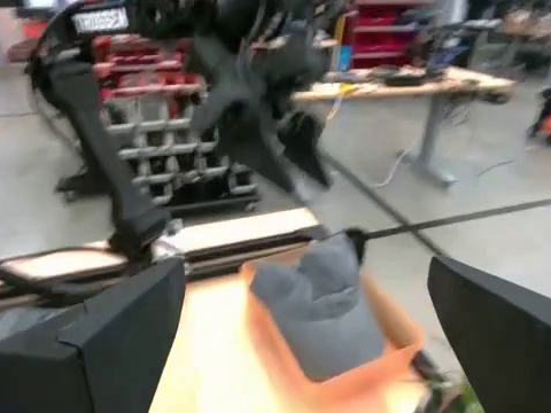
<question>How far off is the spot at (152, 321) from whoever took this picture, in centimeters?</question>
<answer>About 8.2 cm.</answer>
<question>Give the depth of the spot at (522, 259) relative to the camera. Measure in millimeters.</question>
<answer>About 2146 mm.</answer>
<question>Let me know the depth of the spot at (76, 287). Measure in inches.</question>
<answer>About 24.7 in.</answer>
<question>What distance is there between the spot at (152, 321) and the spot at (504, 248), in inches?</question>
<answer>About 102.0 in.</answer>
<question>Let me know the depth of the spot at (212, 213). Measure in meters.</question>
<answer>About 2.403 m.</answer>
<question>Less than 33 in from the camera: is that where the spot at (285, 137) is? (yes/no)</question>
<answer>Yes.</answer>
